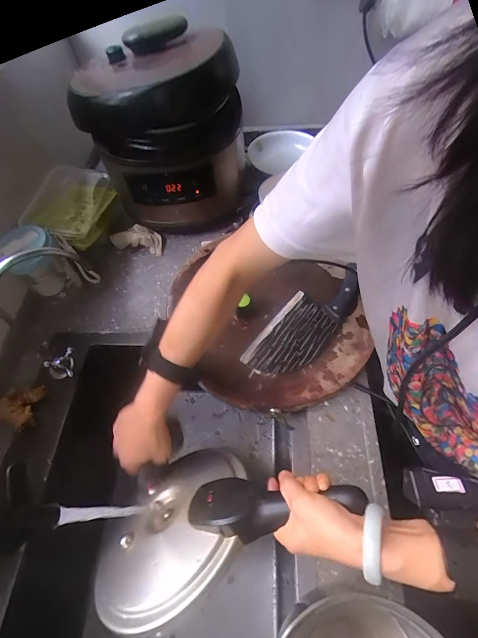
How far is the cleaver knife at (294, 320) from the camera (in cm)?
50.0
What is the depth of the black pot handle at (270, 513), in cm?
34.8
